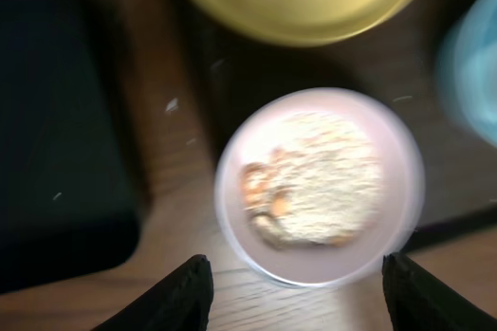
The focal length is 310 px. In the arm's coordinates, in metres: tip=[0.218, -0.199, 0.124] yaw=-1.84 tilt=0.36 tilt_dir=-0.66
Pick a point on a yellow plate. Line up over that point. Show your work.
Yellow plate: at (286, 17)
Spot straight below the gripper: (268, 188)
Error right in the image ~ 0.013 m
Error up in the image ~ 0.116 m
Image right, in the arm's axes = (cos(yaw), sin(yaw)) = (cos(-1.84), sin(-1.84)) = (-0.266, -0.964)
Image up, in the arm's axes = (-sin(yaw), cos(yaw)) = (0.964, -0.266)
Move = error right * image right + error up * image up = 0.013 * (-0.266, -0.964) + 0.116 * (0.964, -0.266) = (0.108, -0.043) m
Goal = tip + move = (0.218, -0.199) + (0.108, -0.043) = (0.326, -0.242) m
Distance to move = sqrt(0.108**2 + (-0.043)**2) = 0.116 m
Lined up before the move (within 0.02 m)? 0.116 >= 0.02, so no
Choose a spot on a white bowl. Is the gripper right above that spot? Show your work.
White bowl: at (321, 266)
Spot straight below the gripper: (268, 188)
Error right in the image ~ 0.035 m
Error up in the image ~ -0.051 m
Image right, in the arm's axes = (cos(yaw), sin(yaw)) = (cos(-1.84), sin(-1.84)) = (-0.266, -0.964)
Image up, in the arm's axes = (-sin(yaw), cos(yaw)) = (0.964, -0.266)
Move = error right * image right + error up * image up = 0.035 * (-0.266, -0.964) + (-0.051) * (0.964, -0.266) = (-0.058, -0.020) m
Goal = tip + move = (0.218, -0.199) + (-0.058, -0.020) = (0.160, -0.219) m
Distance to move = sqrt((-0.058)**2 + (-0.020)**2) = 0.061 m
Lined up (within 0.02 m)? 0.061 >= 0.02, so no
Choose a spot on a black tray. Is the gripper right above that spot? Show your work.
Black tray: at (491, 185)
Spot straight below the gripper: (268, 188)
Error right in the image ~ 0.183 m
Error up in the image ~ -0.004 m
Image right, in the arm's axes = (cos(yaw), sin(yaw)) = (cos(-1.84), sin(-1.84)) = (-0.266, -0.964)
Image up, in the arm's axes = (-sin(yaw), cos(yaw)) = (0.964, -0.266)
Move = error right * image right + error up * image up = 0.183 * (-0.266, -0.964) + (-0.004) * (0.964, -0.266) = (-0.053, -0.175) m
Goal = tip + move = (0.218, -0.199) + (-0.053, -0.175) = (0.165, -0.374) m
Distance to move = sqrt((-0.053)**2 + (-0.175)**2) = 0.183 m
Lined up (within 0.02 m)? 0.183 >= 0.02, so no
